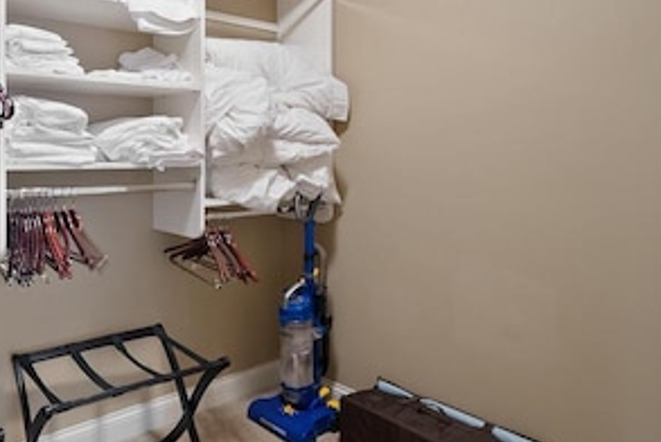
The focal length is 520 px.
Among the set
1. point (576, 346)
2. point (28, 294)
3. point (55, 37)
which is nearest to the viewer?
point (55, 37)

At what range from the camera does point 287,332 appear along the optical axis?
99.9 inches

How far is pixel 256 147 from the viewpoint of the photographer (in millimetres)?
2221

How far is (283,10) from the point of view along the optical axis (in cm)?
267

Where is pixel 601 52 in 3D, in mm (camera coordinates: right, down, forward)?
(839, -581, 1985)

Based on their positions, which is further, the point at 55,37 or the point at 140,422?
the point at 140,422

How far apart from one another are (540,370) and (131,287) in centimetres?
158

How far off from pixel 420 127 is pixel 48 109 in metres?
1.54

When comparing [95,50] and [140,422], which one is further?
[140,422]

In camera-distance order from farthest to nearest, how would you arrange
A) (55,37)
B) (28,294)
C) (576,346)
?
(576,346) > (28,294) > (55,37)

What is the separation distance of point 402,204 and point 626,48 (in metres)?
0.96

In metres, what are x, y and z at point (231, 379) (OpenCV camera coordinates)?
(-0.54, 0.78, 2.68)

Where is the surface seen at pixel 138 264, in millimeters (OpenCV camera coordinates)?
(-869, 195, 2208)

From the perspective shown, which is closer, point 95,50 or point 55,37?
point 55,37

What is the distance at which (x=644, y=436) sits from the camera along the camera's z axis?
2.07 meters

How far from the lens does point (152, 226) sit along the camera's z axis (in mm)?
2235

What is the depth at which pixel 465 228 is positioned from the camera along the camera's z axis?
2.33 metres

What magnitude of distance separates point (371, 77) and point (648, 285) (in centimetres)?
125

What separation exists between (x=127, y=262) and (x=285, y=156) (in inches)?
32.9

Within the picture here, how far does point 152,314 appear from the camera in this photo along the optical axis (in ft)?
7.51

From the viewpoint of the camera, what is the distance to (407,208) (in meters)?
2.48

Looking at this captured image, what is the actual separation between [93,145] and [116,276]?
673 millimetres

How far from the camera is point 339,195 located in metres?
2.67
